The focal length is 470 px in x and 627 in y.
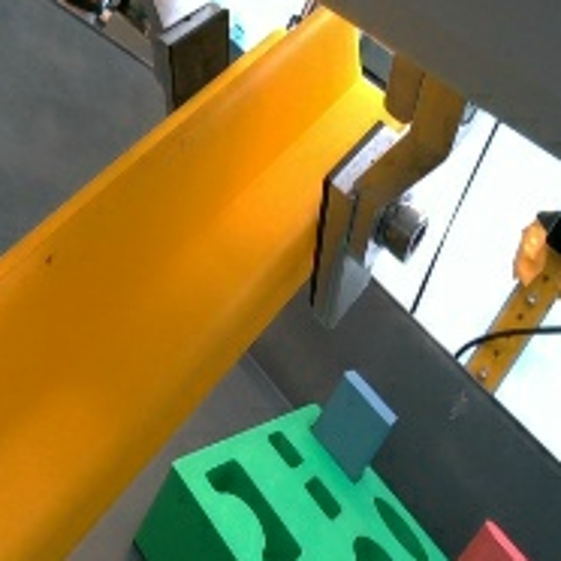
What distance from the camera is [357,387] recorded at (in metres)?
0.40

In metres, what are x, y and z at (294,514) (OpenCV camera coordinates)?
(0.009, 0.116, 0.306)

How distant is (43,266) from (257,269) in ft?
0.15

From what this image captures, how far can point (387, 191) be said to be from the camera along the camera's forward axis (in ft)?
0.34

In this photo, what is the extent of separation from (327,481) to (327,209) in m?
0.29

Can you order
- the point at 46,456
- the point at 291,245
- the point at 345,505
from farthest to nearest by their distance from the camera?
the point at 345,505 > the point at 291,245 > the point at 46,456

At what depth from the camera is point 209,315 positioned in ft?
0.34

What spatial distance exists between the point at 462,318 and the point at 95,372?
99.3cm

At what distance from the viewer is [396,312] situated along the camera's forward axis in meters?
0.55

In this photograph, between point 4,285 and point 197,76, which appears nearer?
point 4,285

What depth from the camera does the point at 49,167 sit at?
0.43 metres

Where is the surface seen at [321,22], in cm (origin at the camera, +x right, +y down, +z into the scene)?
(1.1, -5.2, 13.1)

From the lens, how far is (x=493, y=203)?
101.0cm

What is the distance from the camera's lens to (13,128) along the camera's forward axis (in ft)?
1.31

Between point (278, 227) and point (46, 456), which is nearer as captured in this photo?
point (46, 456)

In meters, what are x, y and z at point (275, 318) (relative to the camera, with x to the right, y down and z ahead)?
(-0.006, 0.035, 0.583)

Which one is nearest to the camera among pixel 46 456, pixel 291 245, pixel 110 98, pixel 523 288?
pixel 46 456

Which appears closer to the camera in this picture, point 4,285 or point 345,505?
point 4,285

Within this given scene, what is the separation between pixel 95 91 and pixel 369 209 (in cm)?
47.2

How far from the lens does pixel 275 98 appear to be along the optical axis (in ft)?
0.40

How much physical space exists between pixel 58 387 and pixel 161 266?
0.098 ft

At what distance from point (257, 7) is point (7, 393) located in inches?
196.83

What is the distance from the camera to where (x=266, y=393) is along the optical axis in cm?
54.2
